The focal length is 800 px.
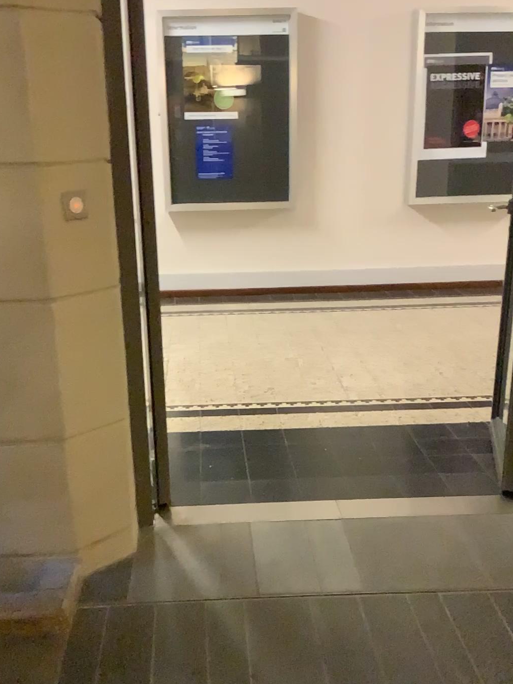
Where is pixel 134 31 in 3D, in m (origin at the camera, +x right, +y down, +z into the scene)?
(-0.39, -0.98, 2.59)

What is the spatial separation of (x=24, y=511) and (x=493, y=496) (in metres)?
1.79

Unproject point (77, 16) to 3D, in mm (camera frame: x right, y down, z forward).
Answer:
(-494, -898, 2270)

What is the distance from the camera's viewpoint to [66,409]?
2.48 metres

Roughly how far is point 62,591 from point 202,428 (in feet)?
4.87

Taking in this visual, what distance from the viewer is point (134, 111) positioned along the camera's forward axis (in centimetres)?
263

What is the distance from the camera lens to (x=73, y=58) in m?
2.28

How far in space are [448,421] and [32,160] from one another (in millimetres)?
2504

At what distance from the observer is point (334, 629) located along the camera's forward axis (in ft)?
7.61

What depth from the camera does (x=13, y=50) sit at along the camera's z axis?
2.17m

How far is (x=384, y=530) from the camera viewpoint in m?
2.90

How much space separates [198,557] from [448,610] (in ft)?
2.75

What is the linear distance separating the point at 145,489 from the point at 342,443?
113 centimetres

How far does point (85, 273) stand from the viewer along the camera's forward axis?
2.41 metres

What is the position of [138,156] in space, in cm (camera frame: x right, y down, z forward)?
(-39, -61, 268)

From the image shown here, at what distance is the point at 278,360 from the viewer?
4.78m

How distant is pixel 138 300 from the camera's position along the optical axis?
2787 millimetres
